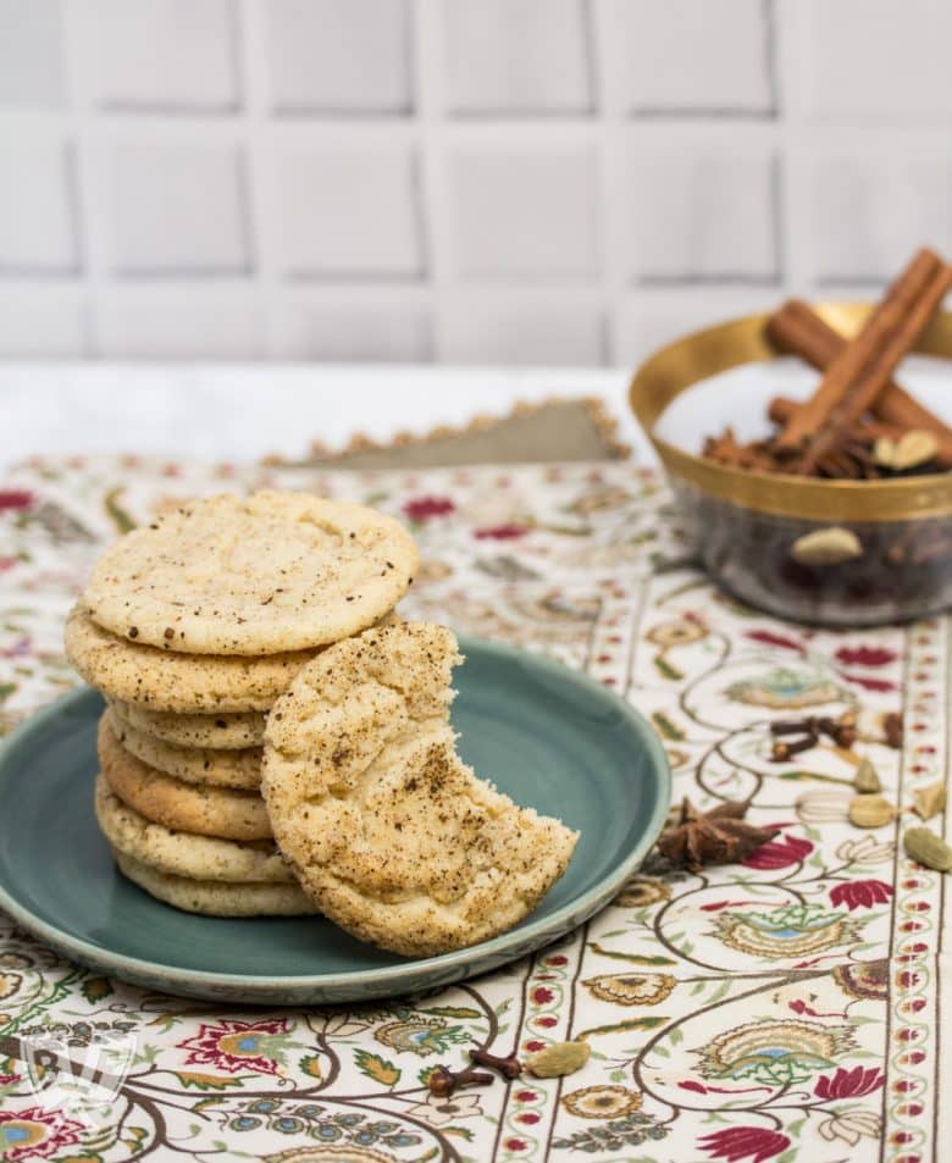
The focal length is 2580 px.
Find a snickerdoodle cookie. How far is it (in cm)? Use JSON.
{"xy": [398, 801], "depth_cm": 54.1}
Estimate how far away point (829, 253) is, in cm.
97.0
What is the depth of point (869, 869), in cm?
58.0
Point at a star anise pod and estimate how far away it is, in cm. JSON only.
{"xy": [712, 836], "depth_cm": 58.1}
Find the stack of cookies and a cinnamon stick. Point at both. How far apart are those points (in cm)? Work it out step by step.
Stack of cookies: at (220, 680), depth ≈ 54.0 cm
Cinnamon stick: at (861, 353), depth ≈ 76.3 cm
Difference across the image ≈ 18.9 cm
Depth difference = 76.3 - 54.0 = 22.3 cm
Distance = √(difference across the image² + depth difference²) = √(18.9² + 22.3²) = 29.2 cm
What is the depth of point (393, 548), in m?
0.580
